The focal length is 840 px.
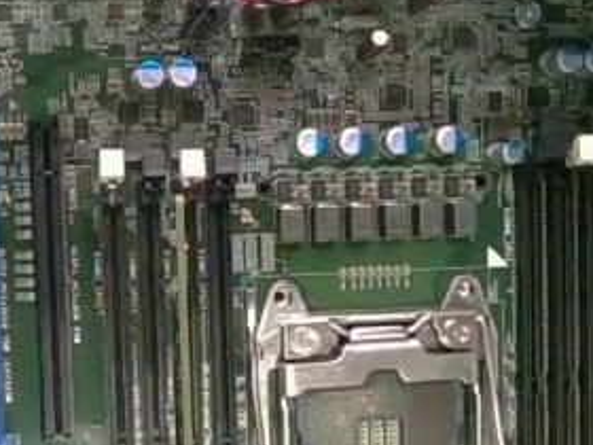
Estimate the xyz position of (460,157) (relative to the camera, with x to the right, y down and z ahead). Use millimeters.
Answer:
(48, -19, 264)

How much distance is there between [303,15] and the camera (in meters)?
0.253

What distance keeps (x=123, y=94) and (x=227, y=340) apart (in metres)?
0.078

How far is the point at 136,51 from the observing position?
241 mm

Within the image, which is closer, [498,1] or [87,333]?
[87,333]

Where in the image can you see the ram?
(185, 386)

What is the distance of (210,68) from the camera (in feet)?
0.808

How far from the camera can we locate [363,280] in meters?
0.256

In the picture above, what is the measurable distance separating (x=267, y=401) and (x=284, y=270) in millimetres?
39

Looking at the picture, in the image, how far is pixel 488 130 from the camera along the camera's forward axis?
26.7 centimetres

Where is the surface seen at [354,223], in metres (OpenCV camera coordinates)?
(0.016, 0.001, 0.252)

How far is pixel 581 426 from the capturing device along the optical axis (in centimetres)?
27.1

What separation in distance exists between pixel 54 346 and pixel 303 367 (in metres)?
0.073

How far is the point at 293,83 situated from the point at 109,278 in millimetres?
79

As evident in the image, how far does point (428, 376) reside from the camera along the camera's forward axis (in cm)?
25.4

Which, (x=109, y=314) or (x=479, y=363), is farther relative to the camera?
(x=479, y=363)

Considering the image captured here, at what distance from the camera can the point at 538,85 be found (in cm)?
27.1

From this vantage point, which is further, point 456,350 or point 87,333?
point 456,350
